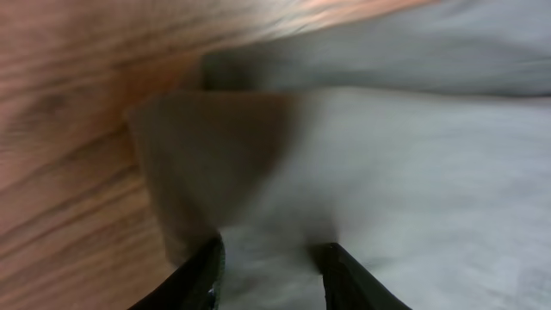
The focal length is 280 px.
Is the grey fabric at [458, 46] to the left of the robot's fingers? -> no
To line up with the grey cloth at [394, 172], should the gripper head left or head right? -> right
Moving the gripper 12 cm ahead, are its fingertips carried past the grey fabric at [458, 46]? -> yes
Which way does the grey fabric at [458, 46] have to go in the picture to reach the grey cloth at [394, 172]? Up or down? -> down
